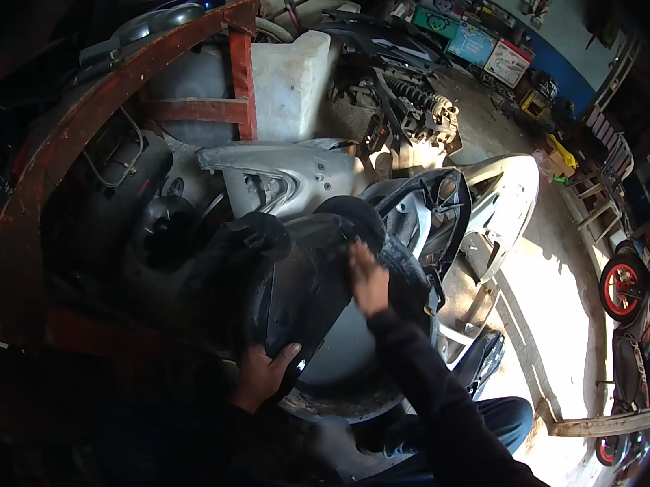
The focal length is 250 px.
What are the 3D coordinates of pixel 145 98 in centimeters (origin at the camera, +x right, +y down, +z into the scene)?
(-66.6, -55.3, 63.7)

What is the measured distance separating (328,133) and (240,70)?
549 millimetres

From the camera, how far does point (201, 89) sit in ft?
2.277

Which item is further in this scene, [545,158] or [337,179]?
[545,158]

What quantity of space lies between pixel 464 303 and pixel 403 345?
0.647 metres

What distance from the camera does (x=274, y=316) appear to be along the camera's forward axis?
34.2cm

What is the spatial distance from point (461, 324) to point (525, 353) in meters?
0.462

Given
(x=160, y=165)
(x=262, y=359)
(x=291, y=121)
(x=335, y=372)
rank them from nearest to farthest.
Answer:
(x=262, y=359), (x=335, y=372), (x=160, y=165), (x=291, y=121)

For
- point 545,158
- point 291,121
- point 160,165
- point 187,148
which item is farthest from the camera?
point 545,158

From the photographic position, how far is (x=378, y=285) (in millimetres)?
417

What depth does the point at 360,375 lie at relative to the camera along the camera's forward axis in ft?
1.859

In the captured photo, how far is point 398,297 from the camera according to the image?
65.6cm

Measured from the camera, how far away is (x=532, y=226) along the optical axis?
3.415 ft

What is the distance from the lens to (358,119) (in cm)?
115.0

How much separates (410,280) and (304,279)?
0.332m

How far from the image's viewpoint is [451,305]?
835 millimetres

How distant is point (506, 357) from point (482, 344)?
22.5cm

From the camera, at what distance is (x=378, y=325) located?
0.403 meters

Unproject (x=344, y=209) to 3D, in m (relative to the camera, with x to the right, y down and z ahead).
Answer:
(0.048, -0.085, 0.616)

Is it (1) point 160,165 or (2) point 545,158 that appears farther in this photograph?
(2) point 545,158

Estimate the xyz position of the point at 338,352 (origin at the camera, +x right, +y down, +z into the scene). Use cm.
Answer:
(3.6, 28.2, 60.3)

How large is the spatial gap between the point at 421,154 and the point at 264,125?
555 millimetres
